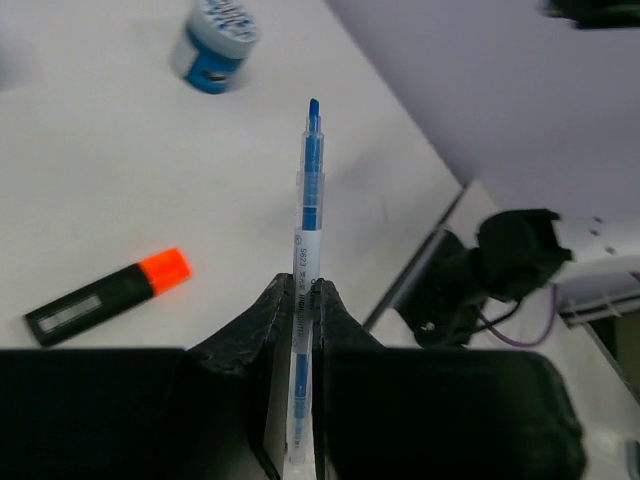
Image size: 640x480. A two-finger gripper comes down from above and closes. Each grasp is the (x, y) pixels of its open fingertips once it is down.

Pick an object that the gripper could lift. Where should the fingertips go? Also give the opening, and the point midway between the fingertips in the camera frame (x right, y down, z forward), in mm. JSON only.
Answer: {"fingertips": [[96, 265], [135, 326]], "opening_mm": 49, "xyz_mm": [-139, 36, 265]}

